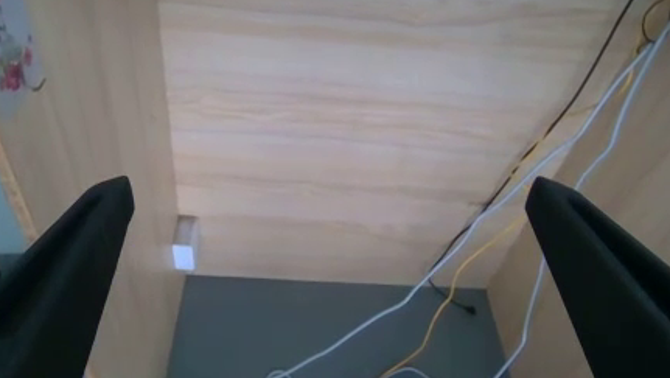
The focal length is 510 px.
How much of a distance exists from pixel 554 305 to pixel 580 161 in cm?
28.3

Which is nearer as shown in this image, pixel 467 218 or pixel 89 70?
pixel 89 70

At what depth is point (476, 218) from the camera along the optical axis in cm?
111.5

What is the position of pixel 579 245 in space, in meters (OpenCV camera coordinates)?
(0.052, 0.012, 0.116)

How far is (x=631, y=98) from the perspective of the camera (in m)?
0.875

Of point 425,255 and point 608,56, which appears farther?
point 425,255

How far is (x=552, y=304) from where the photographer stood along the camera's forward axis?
104.1 cm

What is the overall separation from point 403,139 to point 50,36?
65.8cm

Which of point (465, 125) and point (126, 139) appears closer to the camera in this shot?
point (126, 139)

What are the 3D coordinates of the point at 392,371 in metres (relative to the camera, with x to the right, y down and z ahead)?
(0.120, 0.385, 1.100)

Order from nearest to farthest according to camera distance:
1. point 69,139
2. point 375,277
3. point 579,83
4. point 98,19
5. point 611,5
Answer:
point 69,139
point 98,19
point 611,5
point 579,83
point 375,277

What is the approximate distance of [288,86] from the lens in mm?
866

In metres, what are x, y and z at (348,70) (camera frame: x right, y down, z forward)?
(0.021, -0.187, 0.858)

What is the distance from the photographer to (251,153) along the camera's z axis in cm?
95.4

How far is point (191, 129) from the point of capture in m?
0.907

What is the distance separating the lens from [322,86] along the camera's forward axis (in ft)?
2.860

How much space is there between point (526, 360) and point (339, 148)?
59.0cm

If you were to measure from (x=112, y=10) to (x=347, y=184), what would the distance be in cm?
56.6

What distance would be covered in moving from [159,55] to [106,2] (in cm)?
25.2

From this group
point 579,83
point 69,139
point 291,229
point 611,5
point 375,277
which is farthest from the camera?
point 375,277

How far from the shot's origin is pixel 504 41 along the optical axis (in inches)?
33.43

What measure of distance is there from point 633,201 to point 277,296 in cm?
70.8

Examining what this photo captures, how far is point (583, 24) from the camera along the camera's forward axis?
0.840 m
